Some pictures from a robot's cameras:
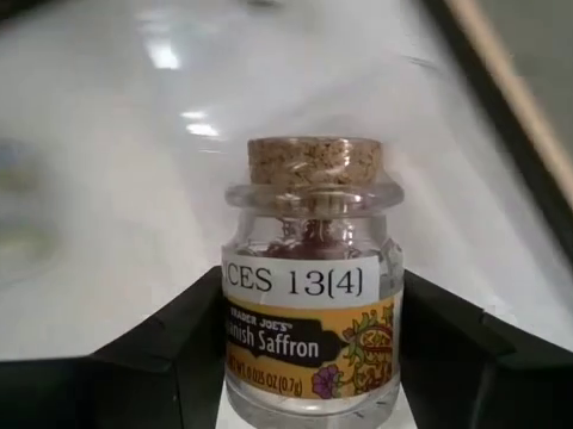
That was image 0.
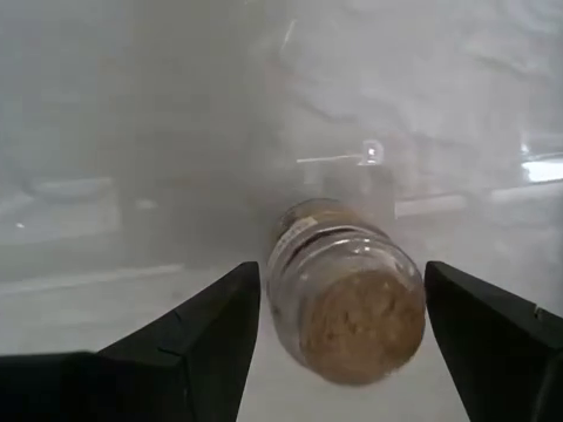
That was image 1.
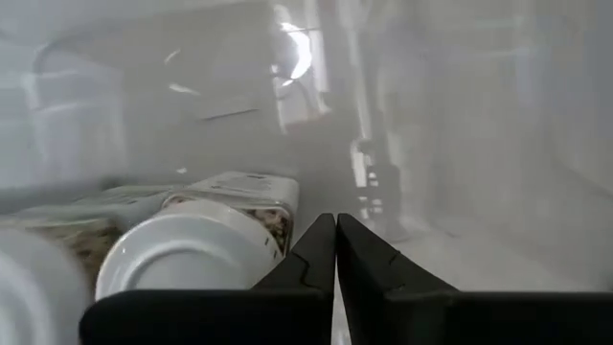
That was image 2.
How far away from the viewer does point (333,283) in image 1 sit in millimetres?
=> The depth is 88 mm.
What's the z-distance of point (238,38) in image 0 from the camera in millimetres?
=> Depth: 404 mm.
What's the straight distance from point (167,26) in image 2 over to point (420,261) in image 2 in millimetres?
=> Roughly 200 mm.
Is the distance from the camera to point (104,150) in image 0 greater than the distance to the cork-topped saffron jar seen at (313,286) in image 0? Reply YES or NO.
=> YES
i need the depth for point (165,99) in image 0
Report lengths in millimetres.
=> Roughly 401 mm.
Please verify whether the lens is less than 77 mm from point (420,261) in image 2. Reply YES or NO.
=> NO
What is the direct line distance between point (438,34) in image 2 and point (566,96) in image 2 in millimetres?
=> About 83 mm apart.
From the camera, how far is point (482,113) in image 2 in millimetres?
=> The depth is 178 mm.
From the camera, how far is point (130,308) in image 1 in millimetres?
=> About 146 mm from the camera.
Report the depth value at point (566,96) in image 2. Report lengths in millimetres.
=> The depth is 177 mm.
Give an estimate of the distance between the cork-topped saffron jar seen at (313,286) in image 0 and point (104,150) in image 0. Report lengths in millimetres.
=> approx 383 mm
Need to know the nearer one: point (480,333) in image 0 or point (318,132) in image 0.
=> Closer: point (480,333) in image 0
